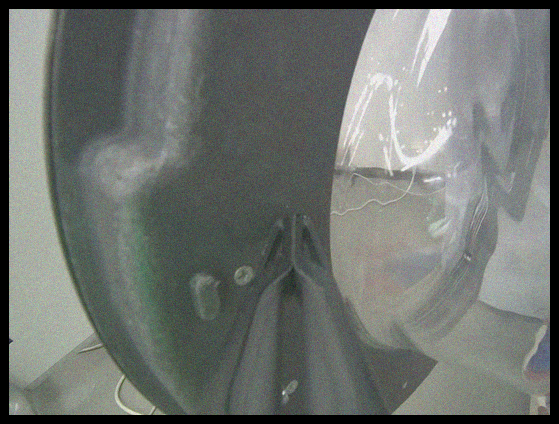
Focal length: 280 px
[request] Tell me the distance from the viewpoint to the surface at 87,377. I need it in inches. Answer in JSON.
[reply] {"estimate_in": 30.0}
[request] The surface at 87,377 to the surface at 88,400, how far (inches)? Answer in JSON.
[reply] {"estimate_in": 3.0}
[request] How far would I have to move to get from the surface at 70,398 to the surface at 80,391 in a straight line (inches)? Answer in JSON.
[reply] {"estimate_in": 0.9}
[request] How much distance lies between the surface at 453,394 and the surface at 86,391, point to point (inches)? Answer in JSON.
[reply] {"estimate_in": 33.5}
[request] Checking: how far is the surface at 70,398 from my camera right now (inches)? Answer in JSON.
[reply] {"estimate_in": 28.0}
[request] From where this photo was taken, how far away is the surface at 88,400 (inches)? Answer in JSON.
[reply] {"estimate_in": 27.6}
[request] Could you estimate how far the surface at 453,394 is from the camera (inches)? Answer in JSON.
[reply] {"estimate_in": 18.4}
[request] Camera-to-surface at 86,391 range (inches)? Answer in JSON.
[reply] {"estimate_in": 28.7}
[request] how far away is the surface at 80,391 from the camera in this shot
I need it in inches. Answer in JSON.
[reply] {"estimate_in": 28.8}
